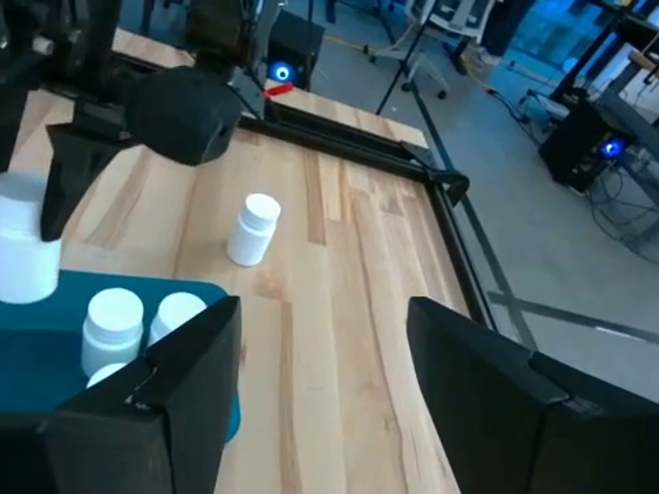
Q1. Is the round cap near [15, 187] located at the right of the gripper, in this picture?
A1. no

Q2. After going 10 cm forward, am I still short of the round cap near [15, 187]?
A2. yes

